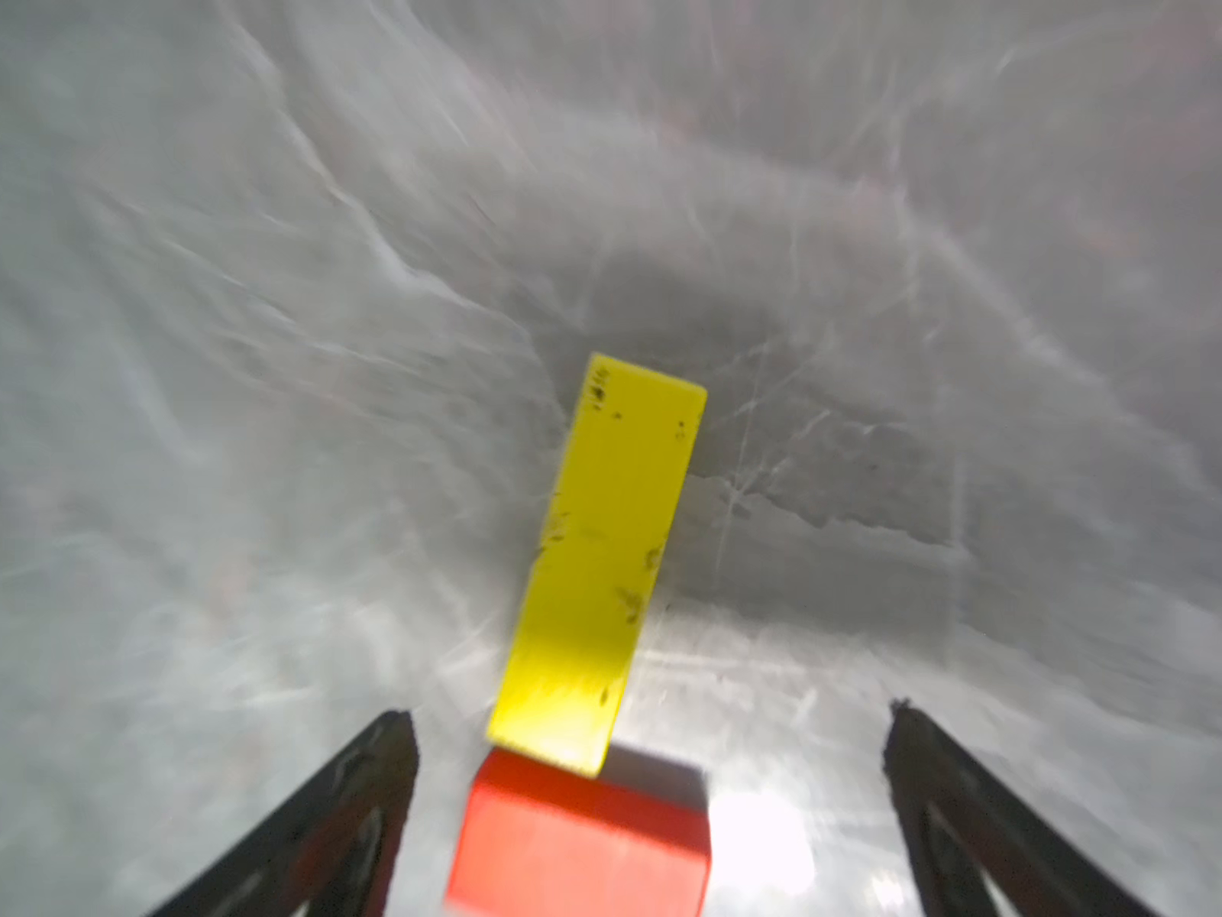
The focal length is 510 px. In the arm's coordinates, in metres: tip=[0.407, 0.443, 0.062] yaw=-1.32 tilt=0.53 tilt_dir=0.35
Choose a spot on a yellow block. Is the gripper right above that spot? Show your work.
Yellow block: at (606, 556)
Spot straight below the gripper: (640, 665)
Error right in the image ~ -0.008 m
Error up in the image ~ 0.028 m
Image right, in the arm's axes = (cos(yaw), sin(yaw)) = (cos(-1.32), sin(-1.32)) = (0.248, -0.969)
Image up, in the arm's axes = (-sin(yaw), cos(yaw)) = (0.969, 0.248)
Move = error right * image right + error up * image up = -0.008 * (0.248, -0.969) + 0.028 * (0.969, 0.248) = (0.025, 0.015) m
New position = tip + move = (0.407, 0.443) + (0.025, 0.015) = (0.432, 0.458) m
Distance to move = sqrt(0.025**2 + 0.015**2) = 0.029 m
Lined up (within 0.02 m)? 0.029 >= 0.02, so no
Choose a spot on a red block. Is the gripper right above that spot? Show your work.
Red block: at (577, 841)
Spot straight below the gripper: (640, 665)
Error right in the image ~ -0.015 m
Error up in the image ~ -0.034 m
Image right, in the arm's axes = (cos(yaw), sin(yaw)) = (cos(-1.32), sin(-1.32)) = (0.248, -0.969)
Image up, in the arm's axes = (-sin(yaw), cos(yaw)) = (0.969, 0.248)
Move = error right * image right + error up * image up = -0.015 * (0.248, -0.969) + (-0.034) * (0.969, 0.248) = (-0.037, 0.006) m
New position = tip + move = (0.407, 0.443) + (-0.037, 0.006) = (0.370, 0.449) m
Distance to move = sqrt((-0.037)**2 + 0.006**2) = 0.037 m
Lined up (within 0.02 m)? 0.037 >= 0.02, so no
